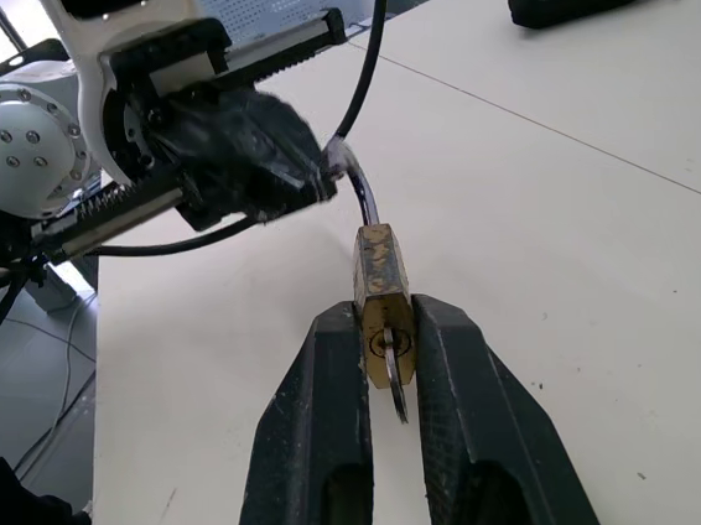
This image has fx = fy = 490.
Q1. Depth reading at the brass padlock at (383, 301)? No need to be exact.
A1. 91mm

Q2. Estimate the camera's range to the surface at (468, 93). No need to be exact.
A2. 459mm

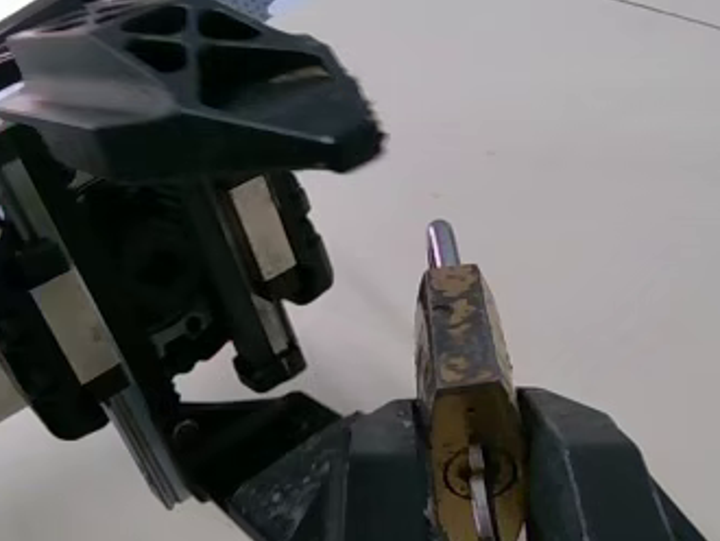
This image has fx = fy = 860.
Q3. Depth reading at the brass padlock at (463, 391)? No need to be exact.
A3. 90mm

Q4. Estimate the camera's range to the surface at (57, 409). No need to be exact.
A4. 152mm

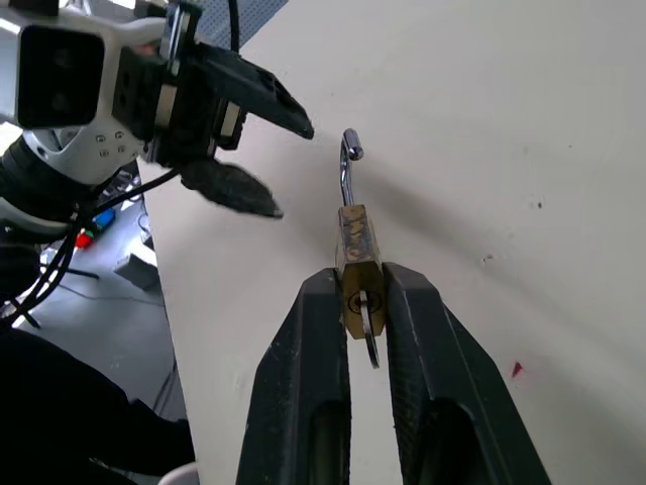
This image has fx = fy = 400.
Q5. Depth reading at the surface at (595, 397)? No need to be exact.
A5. 135mm

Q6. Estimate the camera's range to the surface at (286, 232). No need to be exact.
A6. 287mm

